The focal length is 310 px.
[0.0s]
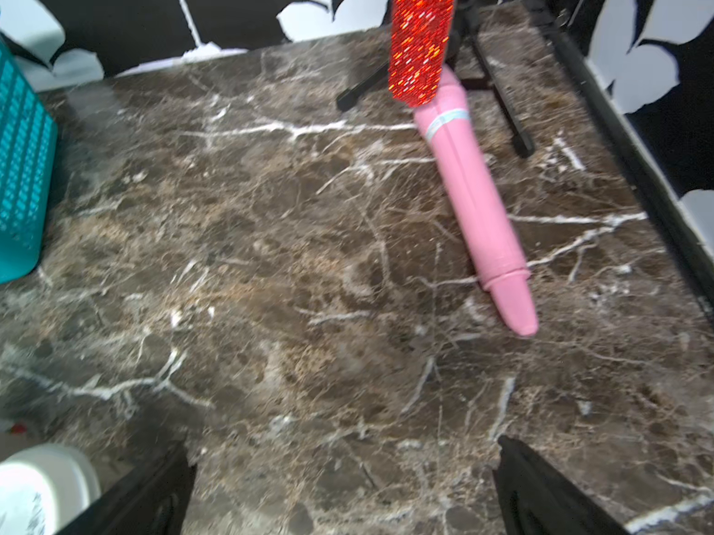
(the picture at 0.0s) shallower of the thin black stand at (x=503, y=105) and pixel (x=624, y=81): the thin black stand at (x=503, y=105)
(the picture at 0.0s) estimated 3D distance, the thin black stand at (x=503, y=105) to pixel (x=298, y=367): 270 mm
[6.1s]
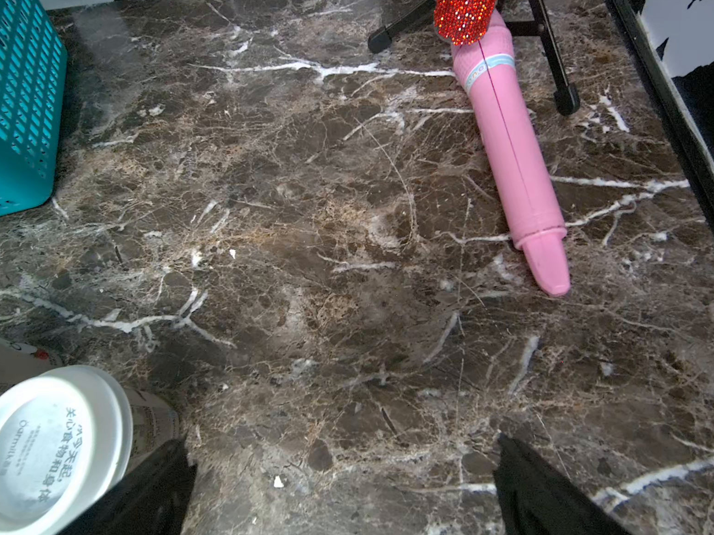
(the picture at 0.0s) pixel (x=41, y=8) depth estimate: 352 mm
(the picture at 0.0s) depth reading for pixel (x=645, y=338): 227 mm
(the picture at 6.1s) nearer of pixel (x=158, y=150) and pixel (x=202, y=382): pixel (x=202, y=382)
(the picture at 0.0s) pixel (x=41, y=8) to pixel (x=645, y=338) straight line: 678 mm
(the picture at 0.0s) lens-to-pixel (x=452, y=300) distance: 244 mm
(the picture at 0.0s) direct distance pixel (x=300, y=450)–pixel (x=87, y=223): 292 mm
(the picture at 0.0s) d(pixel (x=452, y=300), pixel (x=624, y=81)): 335 mm
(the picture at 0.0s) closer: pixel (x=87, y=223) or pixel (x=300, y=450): pixel (x=300, y=450)
